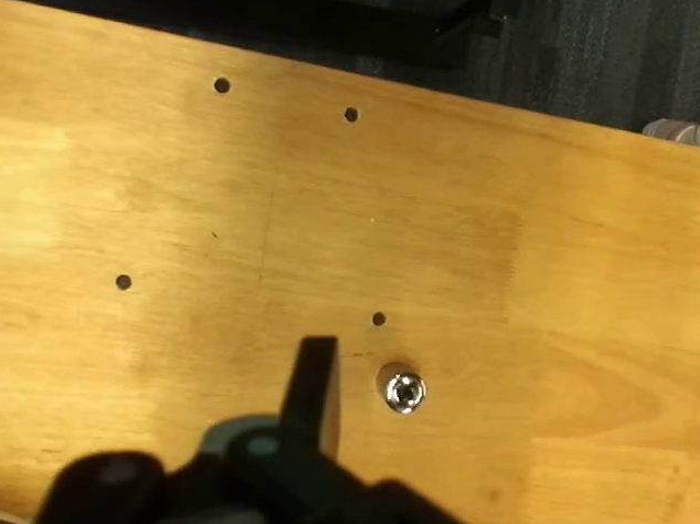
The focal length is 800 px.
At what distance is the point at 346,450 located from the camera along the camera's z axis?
53.1 cm

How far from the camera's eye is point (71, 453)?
504 millimetres

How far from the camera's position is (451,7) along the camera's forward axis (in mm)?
1341

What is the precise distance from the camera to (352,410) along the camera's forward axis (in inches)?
20.84

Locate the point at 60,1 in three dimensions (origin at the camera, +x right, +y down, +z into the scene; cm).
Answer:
(-42.3, -38.4, 122.9)

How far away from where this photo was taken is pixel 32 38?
480 mm

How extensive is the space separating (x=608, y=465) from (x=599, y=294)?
0.12 metres

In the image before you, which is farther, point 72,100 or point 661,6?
point 661,6

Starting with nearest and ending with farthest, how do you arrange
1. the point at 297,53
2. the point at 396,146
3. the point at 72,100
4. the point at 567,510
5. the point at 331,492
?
the point at 331,492
the point at 72,100
the point at 396,146
the point at 567,510
the point at 297,53

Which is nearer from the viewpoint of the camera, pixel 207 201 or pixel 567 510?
pixel 207 201

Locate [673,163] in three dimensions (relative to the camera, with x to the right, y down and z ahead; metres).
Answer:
(0.227, -0.069, 0.551)

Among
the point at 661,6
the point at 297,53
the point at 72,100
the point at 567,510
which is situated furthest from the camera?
the point at 661,6

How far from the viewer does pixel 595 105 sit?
4.666 ft

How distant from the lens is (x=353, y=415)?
1.739 feet

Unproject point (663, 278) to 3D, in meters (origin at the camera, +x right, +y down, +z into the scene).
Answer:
(0.223, 0.012, 0.557)

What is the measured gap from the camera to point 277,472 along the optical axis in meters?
0.11

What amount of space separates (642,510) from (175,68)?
1.449 ft

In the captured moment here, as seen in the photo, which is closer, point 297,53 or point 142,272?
point 142,272

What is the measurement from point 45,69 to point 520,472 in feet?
1.31

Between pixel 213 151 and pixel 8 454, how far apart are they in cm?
22.0

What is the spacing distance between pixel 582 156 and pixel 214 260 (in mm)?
255

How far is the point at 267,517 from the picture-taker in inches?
4.10

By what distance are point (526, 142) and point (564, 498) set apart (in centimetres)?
25.2
